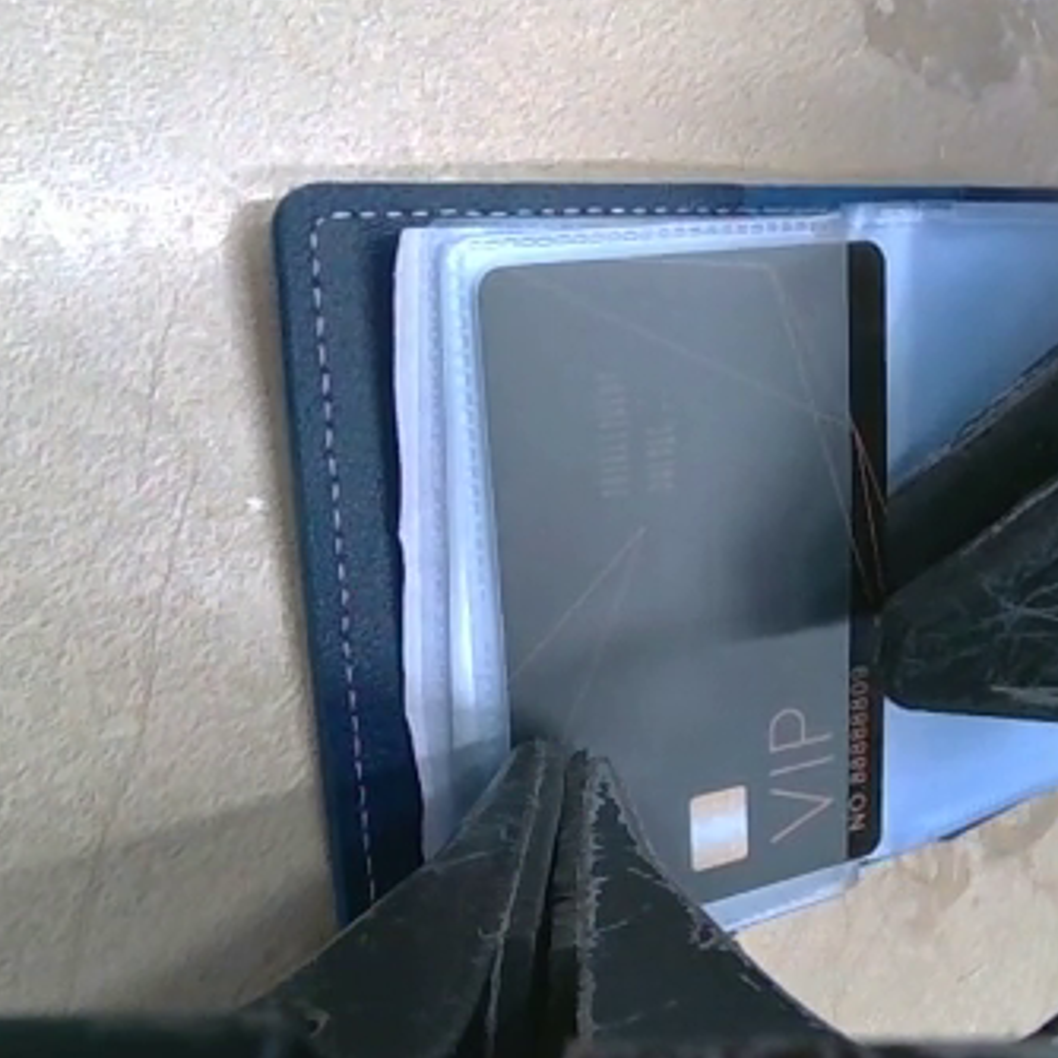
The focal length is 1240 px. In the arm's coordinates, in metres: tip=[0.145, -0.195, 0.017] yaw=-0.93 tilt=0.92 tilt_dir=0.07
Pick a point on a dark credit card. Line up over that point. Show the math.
Dark credit card: pixel (685, 407)
Going straight down, the gripper lands at: (522, 761)
Gap right in the picture ≈ 0.016 m
Gap up in the picture ≈ 0.044 m
Picture right, in the arm's axes = (cos(yaw), sin(yaw)) = (cos(-0.93), sin(-0.93)) = (0.598, -0.802)
Picture up, in the arm's axes = (-sin(yaw), cos(yaw)) = (0.802, 0.598)
Move = gap right × picture right + gap up × picture up = 0.016 × (0.598, -0.802) + 0.044 × (0.802, 0.598) = (0.045, 0.013) m
Target = tip + move = (0.145, -0.195) + (0.045, 0.013) = (0.190, -0.182) m
Distance to move = √(0.045² + 0.013²) = 0.047 m
Lined up already (within 0.02 m)? 0.047 ≥ 0.02, so no
